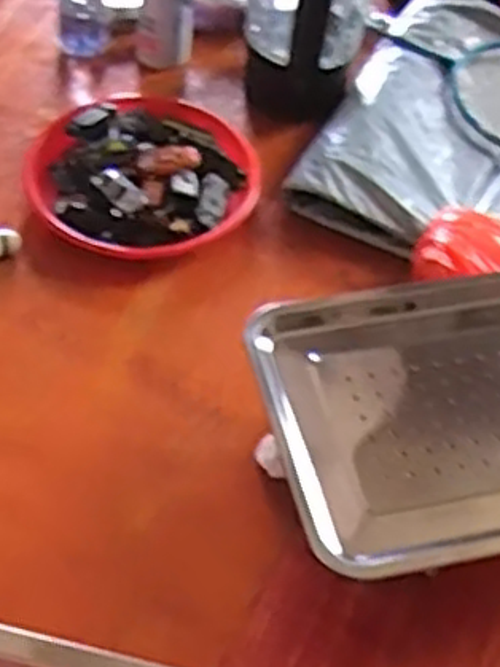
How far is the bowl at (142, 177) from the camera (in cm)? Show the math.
Endpoints: (24, 177), (260, 177)
Physical size ≈ 26.0 cm
Size in the image = 260 - 24 = 236 px
Focal length ≈ 950 px
Distance from the camera = focal length * physical size / size in the image = 950 * 26.0 / 236 = 104.7 cm
